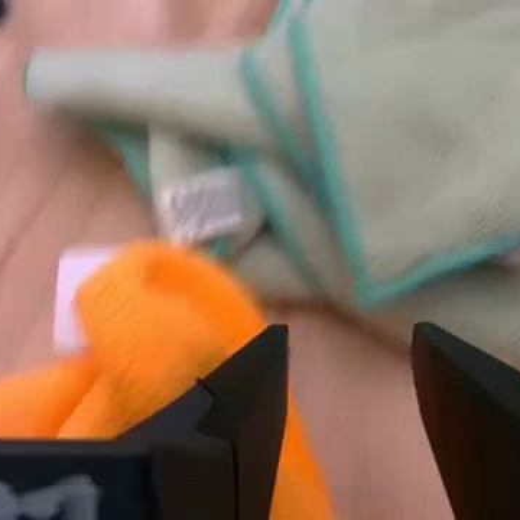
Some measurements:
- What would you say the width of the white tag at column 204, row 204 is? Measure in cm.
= 3.2
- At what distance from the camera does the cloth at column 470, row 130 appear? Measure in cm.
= 13.8
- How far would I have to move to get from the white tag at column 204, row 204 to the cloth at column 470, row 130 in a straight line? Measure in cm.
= 8.8
